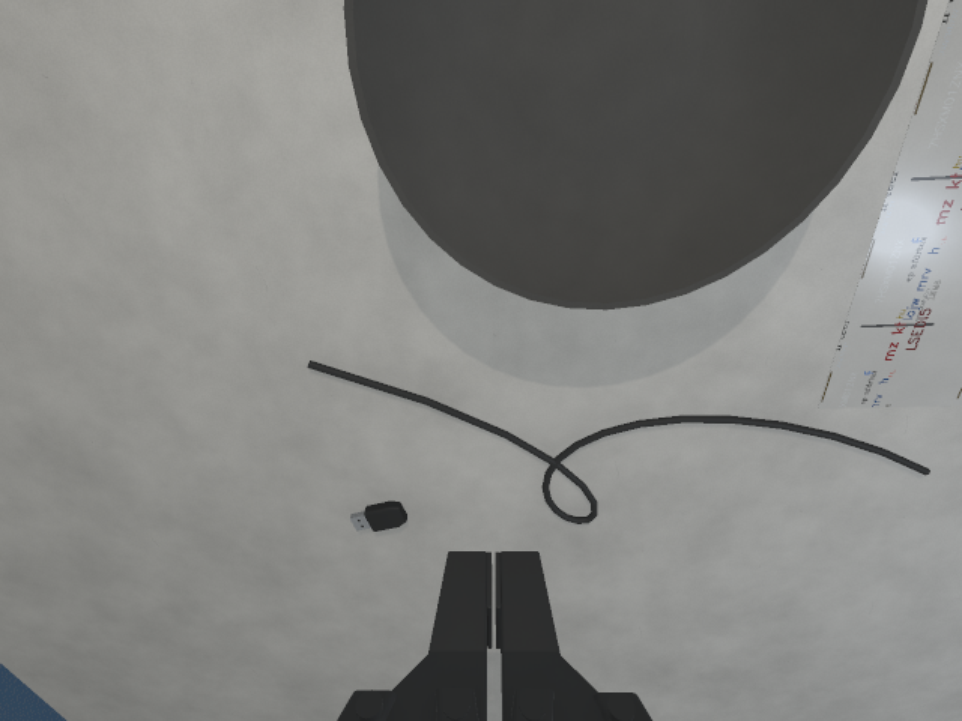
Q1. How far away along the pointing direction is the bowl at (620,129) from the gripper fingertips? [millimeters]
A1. 154 millimeters from the fingertips.

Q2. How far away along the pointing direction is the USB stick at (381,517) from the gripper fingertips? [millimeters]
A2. 152 millimeters from the fingertips.

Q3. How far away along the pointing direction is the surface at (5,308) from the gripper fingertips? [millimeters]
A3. 165 millimeters from the fingertips.

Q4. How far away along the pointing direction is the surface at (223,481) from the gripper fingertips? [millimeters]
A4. 163 millimeters from the fingertips.

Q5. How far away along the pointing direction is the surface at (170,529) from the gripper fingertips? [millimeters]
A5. 164 millimeters from the fingertips.

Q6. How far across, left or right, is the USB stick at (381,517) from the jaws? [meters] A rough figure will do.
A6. 0.07 meters left to line up with the USB stick at (381,517).

